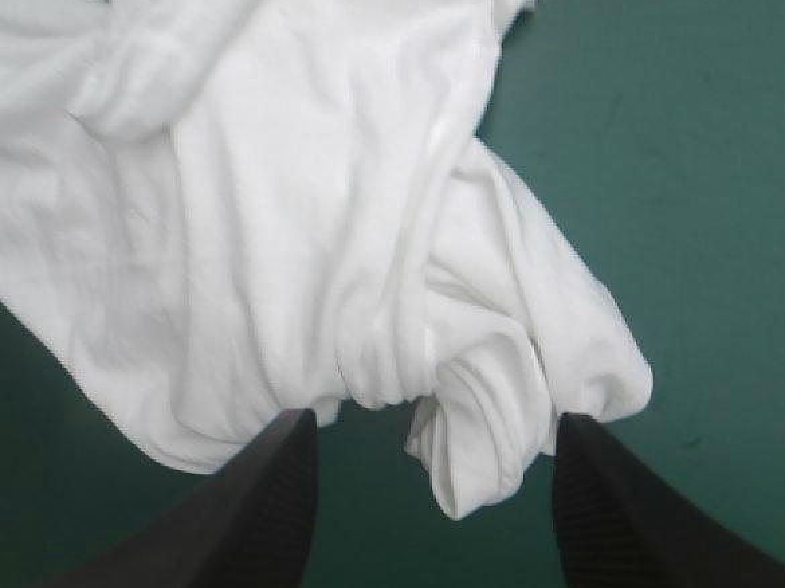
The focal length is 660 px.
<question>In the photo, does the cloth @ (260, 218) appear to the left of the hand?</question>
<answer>Yes.</answer>
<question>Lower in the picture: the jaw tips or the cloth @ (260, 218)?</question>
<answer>The jaw tips.</answer>
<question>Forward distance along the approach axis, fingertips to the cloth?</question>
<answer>Roughly 16.9 centimetres.</answer>
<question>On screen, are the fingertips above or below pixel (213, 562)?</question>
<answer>Above.</answer>
